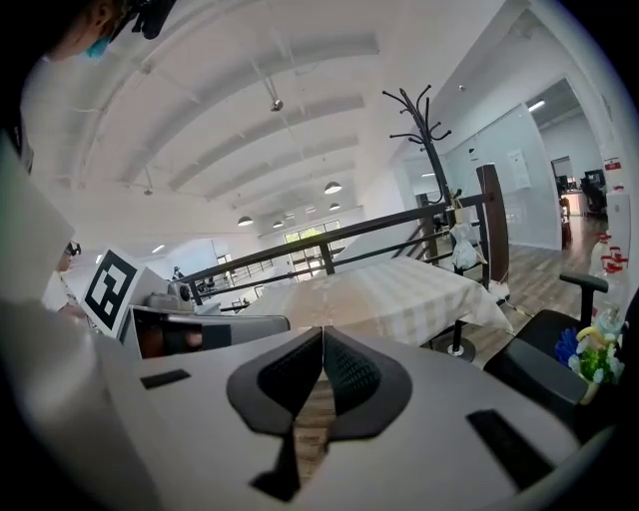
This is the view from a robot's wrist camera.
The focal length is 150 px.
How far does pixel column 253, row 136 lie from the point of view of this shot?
~2.824 meters
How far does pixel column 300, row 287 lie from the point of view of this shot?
~0.877 meters
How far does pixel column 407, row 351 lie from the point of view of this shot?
~0.063 meters
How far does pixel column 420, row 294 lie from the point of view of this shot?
~0.428 meters
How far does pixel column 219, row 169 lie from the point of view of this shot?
~3.276 meters
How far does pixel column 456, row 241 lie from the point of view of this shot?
~0.601 meters
